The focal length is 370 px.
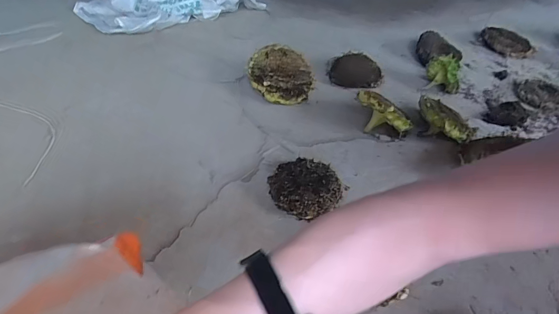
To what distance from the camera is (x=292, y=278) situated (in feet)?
0.908

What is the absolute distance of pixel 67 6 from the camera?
1.485 meters

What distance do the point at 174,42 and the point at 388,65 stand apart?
73.3cm

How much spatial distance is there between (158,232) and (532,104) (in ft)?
3.577

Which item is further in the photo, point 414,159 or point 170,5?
point 170,5

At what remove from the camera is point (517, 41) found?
4.393ft

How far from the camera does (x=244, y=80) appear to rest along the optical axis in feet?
3.791

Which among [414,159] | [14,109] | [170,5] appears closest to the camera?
[414,159]

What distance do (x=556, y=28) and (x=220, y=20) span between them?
1559 mm

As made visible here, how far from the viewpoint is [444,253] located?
27.9cm

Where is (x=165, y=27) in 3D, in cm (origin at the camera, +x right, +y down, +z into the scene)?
(-42.3, -47.9, 138.4)

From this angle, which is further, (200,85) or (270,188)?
(200,85)

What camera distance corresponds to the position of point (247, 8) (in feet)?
5.155

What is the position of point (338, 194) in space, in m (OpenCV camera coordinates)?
(0.124, 0.078, 0.780)

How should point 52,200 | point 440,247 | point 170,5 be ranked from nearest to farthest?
point 440,247, point 52,200, point 170,5

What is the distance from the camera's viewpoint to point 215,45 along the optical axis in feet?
4.400

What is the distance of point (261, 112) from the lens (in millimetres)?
1036

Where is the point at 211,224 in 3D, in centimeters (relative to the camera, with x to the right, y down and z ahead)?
(-13.7, 13.5, 75.0)

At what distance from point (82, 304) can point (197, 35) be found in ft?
3.547

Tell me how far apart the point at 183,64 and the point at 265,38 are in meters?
0.448

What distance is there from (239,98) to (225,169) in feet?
0.919

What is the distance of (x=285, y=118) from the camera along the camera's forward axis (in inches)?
40.37

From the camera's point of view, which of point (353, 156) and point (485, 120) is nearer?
point (353, 156)
